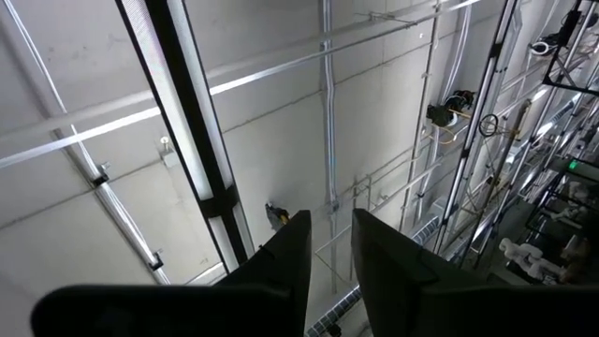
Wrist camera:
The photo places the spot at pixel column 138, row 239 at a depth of 2.13 meters.
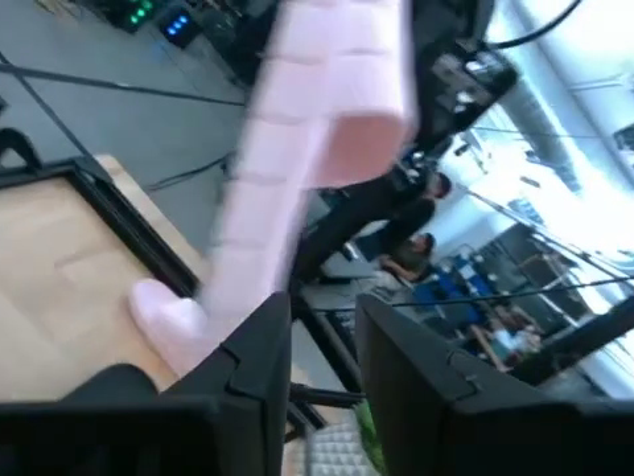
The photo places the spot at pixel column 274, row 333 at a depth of 0.08 meters.
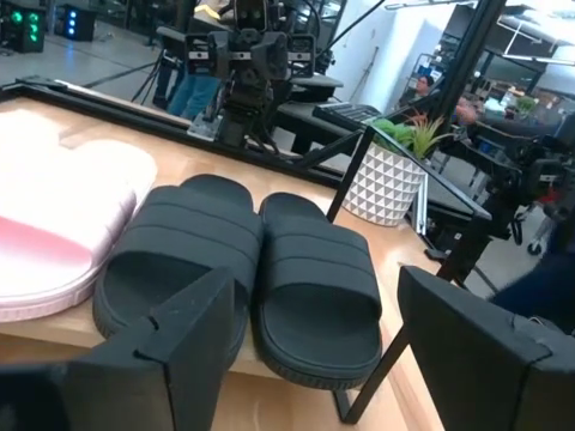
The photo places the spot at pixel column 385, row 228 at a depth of 0.66 meters.
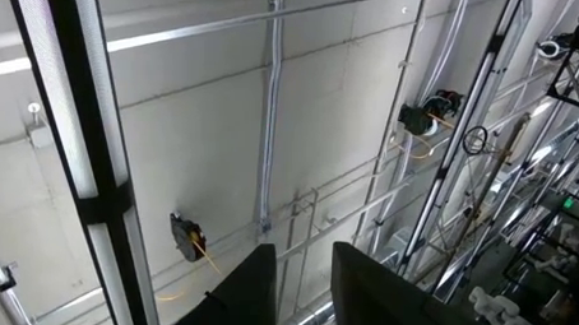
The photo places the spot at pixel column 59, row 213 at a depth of 2.12 meters.
